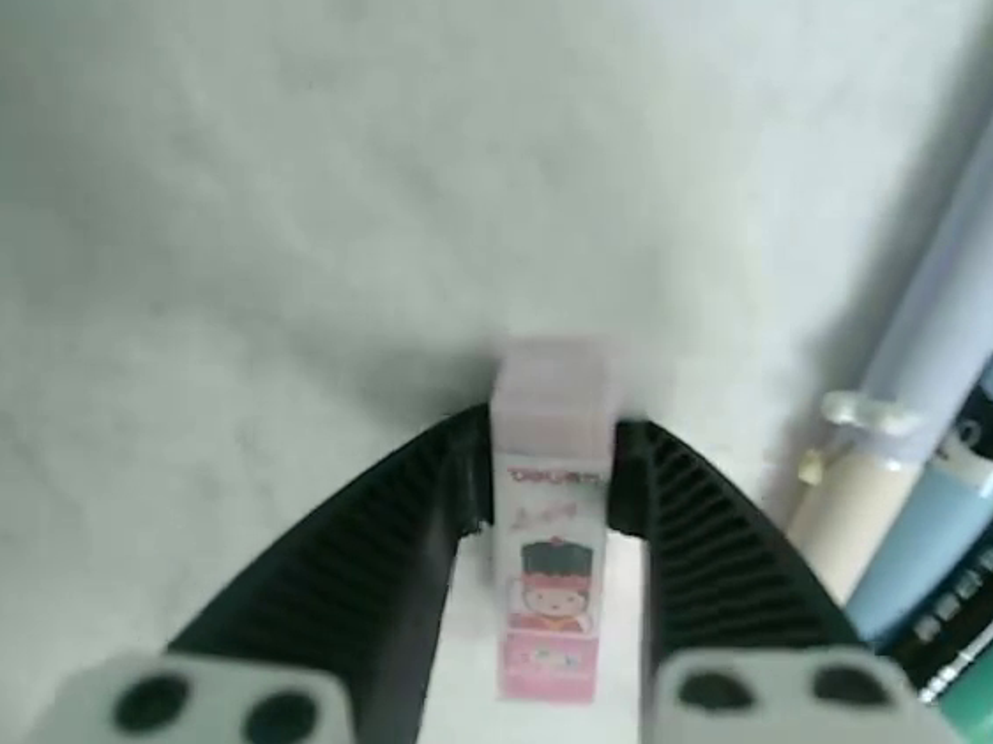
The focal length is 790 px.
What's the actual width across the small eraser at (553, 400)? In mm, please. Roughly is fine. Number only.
19

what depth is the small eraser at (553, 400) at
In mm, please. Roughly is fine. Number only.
129

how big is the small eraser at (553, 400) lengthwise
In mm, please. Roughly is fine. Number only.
71

